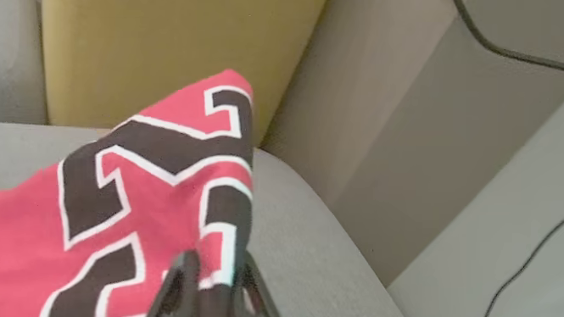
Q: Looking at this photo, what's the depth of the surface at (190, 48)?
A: 48.3 centimeters
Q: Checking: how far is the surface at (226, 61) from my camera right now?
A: 50.8 centimeters
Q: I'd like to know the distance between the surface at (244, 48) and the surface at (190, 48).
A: 6.4 centimeters
